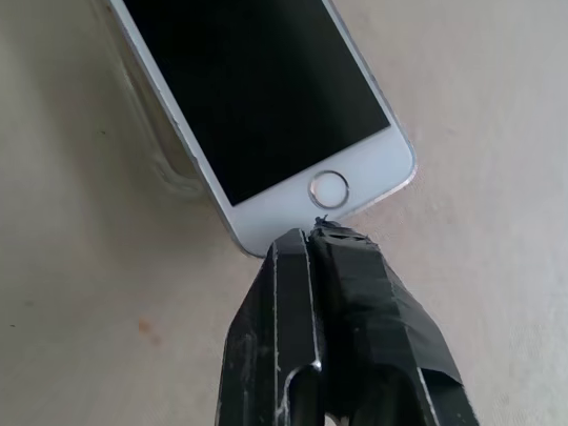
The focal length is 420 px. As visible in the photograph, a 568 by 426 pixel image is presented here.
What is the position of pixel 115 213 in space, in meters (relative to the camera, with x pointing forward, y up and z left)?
(0.111, 0.000, 0.046)

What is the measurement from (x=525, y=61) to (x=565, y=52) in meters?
0.02

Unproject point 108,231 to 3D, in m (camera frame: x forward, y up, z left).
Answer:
(0.110, -0.005, 0.047)

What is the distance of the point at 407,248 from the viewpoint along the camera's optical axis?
0.432 feet

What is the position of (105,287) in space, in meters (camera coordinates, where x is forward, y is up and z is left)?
(0.108, -0.020, 0.047)

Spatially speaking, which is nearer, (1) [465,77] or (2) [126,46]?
(2) [126,46]

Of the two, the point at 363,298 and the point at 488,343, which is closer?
the point at 363,298

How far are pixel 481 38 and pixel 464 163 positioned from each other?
5.0cm

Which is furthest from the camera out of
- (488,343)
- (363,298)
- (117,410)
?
(488,343)

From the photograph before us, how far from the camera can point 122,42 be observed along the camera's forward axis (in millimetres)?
115

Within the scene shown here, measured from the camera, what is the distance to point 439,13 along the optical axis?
15.0 centimetres

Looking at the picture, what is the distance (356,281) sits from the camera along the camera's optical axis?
6.8 cm

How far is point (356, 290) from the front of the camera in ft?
0.22

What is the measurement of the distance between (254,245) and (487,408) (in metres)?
0.09

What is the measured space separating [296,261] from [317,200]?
3.8 centimetres

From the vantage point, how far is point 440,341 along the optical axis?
63 millimetres

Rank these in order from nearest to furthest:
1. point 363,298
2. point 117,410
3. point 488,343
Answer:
point 363,298 → point 117,410 → point 488,343

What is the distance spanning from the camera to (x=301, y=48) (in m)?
0.11

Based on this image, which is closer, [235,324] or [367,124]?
[235,324]

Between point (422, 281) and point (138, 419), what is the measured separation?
0.09 meters

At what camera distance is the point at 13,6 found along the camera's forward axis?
0.367 feet

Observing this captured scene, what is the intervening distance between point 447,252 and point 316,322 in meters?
0.09

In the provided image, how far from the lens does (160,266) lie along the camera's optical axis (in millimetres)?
112
